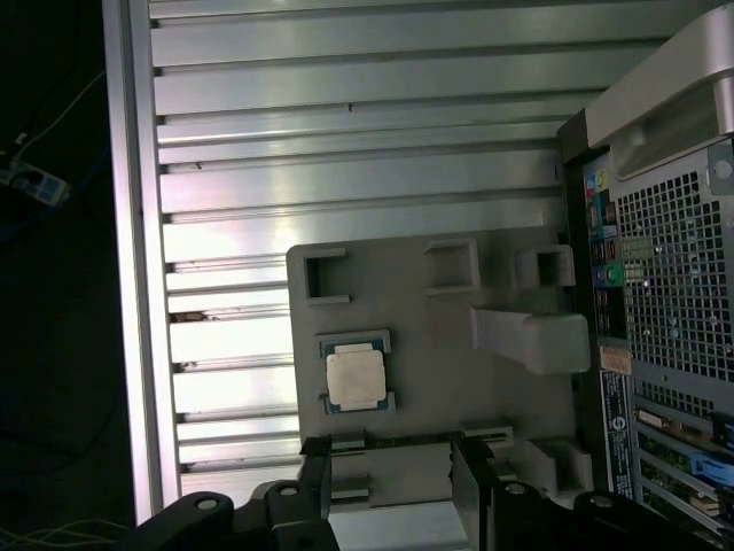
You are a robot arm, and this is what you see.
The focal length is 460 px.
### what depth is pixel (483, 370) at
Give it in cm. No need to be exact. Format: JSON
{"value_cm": 36}

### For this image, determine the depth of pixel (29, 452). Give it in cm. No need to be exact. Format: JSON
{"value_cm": 114}

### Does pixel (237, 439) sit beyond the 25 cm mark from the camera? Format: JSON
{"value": true}

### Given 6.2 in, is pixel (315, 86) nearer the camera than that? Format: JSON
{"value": false}

